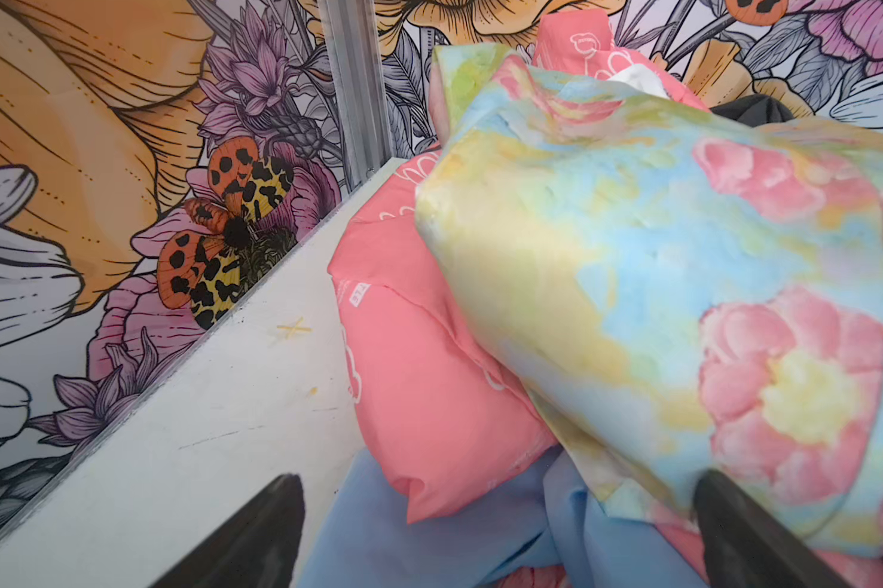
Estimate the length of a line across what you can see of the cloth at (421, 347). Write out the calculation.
Real span ≈ 16.0 cm
Edge pixels: (362, 206), (482, 494)
Span in the image = √((482 − 362)² + (494 − 206)²) = 312 px
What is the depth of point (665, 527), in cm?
13.3
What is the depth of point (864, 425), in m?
0.088
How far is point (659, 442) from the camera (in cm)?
9.4
